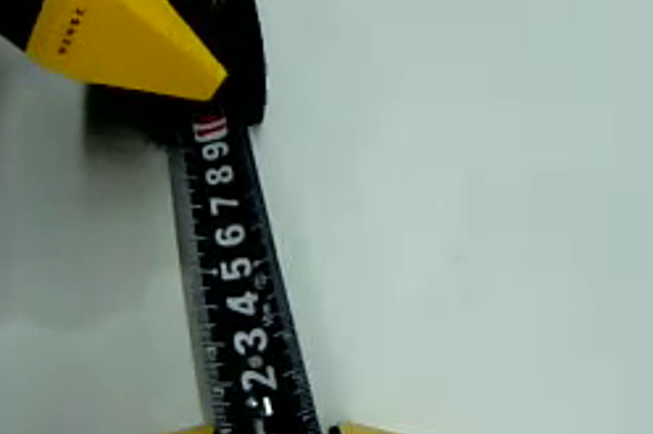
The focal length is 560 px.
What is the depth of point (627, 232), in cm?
15.0
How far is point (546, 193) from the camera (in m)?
0.161
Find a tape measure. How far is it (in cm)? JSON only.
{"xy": [264, 416], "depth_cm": 11.0}
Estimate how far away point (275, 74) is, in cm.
19.7
